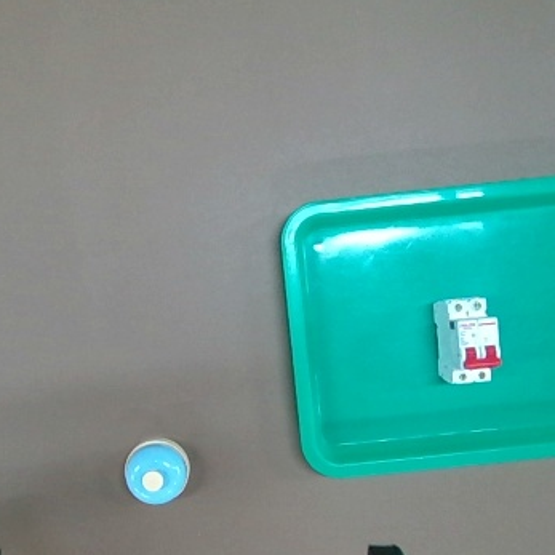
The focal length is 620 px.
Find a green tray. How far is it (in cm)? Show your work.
Location: (547, 247)
Edges: (455, 188), (483, 463)
Span in pixels = √((483 - 455)² + (463 - 188)²) = 276 px
Real span ≈ 26.2 cm
Distance from the camera = focal length × real span / span in pixels = 620 × 26.2 / 276 = 58.9 cm
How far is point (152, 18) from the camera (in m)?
0.594
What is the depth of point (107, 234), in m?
0.611
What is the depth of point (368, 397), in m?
0.616
